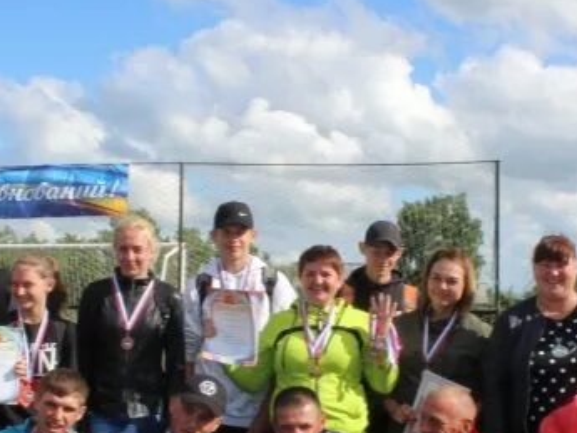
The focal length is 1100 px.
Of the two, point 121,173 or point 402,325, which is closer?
point 402,325

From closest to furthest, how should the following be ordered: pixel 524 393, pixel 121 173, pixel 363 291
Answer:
pixel 524 393 → pixel 363 291 → pixel 121 173

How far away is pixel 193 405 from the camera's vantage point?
5.10m

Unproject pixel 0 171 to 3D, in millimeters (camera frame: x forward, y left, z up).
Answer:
(14127, 3670, 565)

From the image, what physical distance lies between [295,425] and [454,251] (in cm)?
133

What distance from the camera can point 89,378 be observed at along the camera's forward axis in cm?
592

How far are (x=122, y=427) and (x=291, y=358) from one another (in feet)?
3.10

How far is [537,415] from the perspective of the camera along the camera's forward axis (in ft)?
17.5

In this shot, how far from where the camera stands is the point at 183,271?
508 inches

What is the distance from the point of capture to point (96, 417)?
5.74 meters

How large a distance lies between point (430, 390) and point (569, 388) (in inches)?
26.5

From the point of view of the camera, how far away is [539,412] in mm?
5309

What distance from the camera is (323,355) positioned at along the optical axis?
217 inches

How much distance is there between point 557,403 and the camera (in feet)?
17.3

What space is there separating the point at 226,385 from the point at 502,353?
149 cm

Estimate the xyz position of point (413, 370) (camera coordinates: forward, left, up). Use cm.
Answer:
(572, -66, -81)

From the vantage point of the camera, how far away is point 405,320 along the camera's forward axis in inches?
230

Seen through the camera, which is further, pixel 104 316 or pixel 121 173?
pixel 121 173

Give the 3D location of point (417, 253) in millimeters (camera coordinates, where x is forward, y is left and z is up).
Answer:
(14490, -1701, -492)

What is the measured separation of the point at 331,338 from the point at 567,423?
4.11 ft

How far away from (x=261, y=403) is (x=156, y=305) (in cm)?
78

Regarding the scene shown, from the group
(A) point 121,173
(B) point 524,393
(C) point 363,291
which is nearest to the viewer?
(B) point 524,393

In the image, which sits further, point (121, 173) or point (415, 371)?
point (121, 173)
